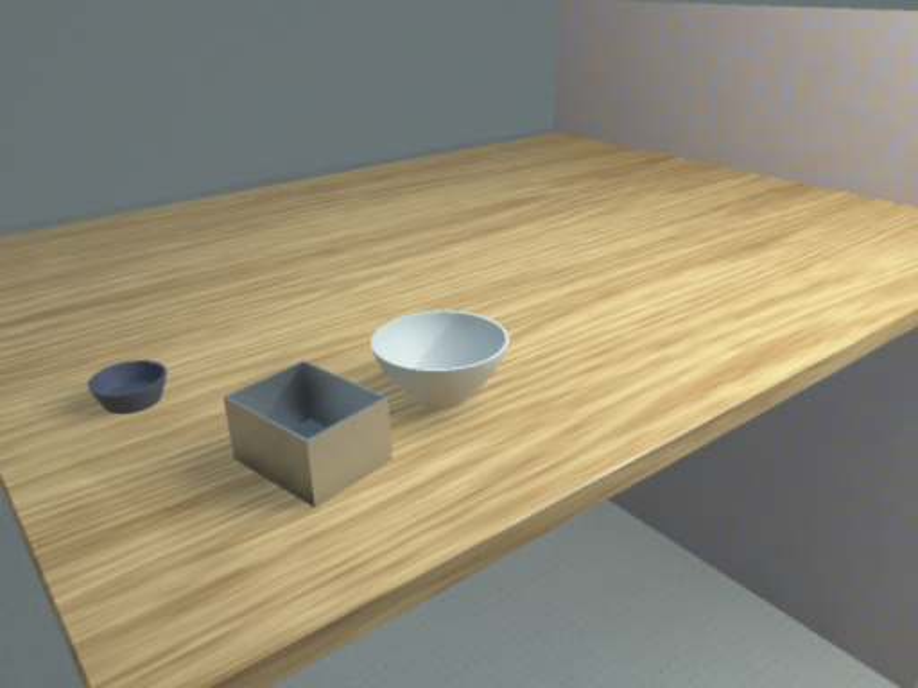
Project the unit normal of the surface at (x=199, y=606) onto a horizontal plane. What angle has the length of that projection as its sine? Around 0°.
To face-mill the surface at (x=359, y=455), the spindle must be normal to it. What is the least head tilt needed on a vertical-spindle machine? Around 90°.
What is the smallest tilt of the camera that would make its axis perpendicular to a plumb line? Around 26°.
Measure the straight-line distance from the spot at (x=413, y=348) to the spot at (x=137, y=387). Around 275 millimeters.
